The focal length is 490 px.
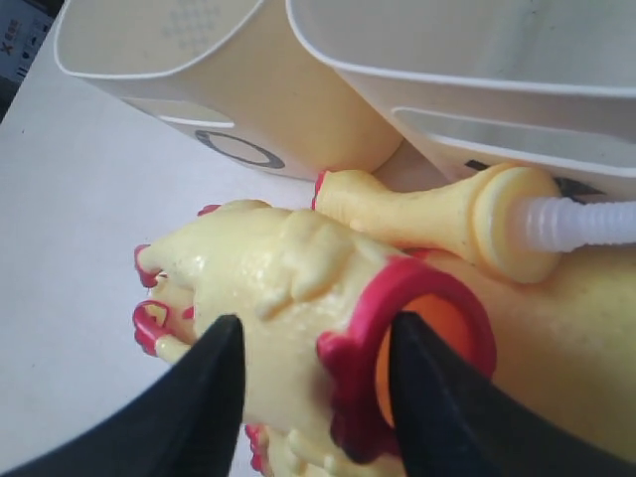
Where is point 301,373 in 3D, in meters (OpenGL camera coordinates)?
(-0.004, -0.038, -0.120)

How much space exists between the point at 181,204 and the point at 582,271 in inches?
12.45

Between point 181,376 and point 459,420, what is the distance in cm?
4.7

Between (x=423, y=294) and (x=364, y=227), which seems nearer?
(x=423, y=294)

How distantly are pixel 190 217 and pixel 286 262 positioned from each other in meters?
0.280

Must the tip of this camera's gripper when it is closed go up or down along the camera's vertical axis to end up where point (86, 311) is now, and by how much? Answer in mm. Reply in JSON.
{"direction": "down", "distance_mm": 49}

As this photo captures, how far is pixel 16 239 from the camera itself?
544 mm

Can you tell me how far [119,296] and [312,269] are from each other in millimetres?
332

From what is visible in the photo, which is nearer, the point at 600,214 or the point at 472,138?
the point at 600,214

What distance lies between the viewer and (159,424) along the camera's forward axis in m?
0.073

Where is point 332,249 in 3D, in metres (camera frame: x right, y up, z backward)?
(0.004, -0.008, -0.123)

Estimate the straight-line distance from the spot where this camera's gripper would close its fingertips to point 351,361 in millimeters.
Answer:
16

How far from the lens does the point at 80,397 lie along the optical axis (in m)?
0.388

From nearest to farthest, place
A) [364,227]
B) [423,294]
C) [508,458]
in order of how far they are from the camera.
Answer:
[508,458] < [423,294] < [364,227]

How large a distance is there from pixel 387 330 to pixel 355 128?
165mm

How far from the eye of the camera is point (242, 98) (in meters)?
0.215

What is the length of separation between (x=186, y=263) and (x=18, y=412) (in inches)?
14.33

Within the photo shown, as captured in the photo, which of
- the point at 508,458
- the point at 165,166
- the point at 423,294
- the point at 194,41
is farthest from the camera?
the point at 165,166

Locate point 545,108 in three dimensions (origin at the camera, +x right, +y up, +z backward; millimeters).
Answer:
(54, 26, -116)

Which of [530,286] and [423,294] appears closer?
[423,294]

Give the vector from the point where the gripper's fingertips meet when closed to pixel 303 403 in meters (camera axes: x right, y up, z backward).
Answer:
(-0.003, -0.014, -0.001)

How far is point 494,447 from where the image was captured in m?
0.064

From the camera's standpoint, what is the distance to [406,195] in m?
0.215

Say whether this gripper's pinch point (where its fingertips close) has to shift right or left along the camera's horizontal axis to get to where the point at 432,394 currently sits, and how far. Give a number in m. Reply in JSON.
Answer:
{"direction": "right", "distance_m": 0.020}

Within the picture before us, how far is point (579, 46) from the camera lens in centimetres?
25.7

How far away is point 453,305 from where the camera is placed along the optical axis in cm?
11.8

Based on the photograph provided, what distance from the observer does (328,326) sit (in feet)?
0.379
